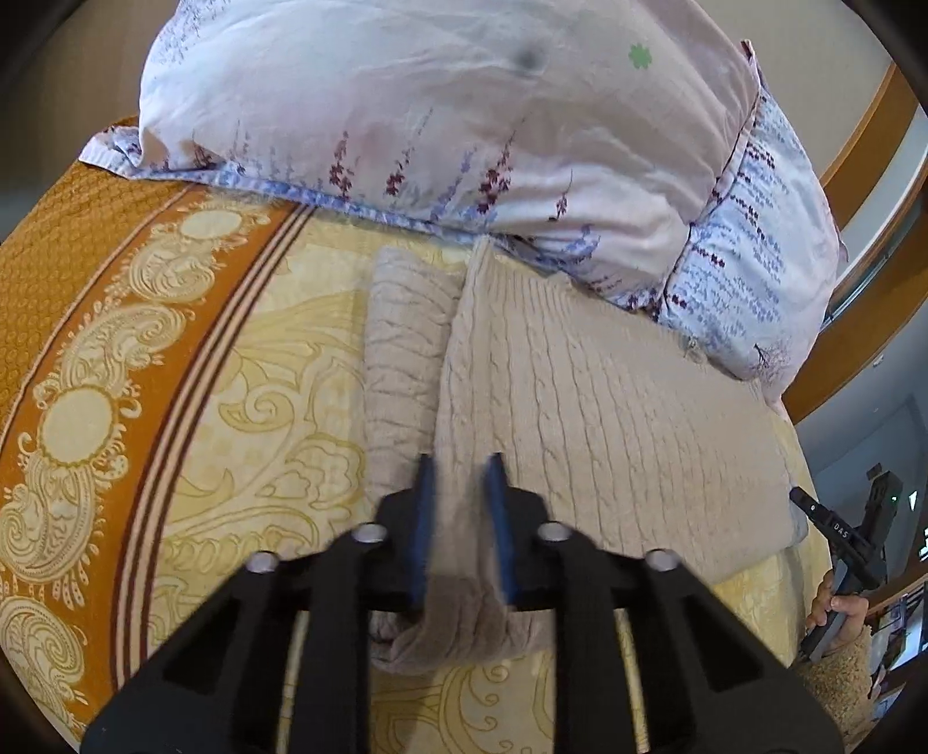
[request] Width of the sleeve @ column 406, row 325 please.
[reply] Maybe 3.4 cm.
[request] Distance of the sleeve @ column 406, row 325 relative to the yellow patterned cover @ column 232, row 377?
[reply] They're about 8.3 cm apart.
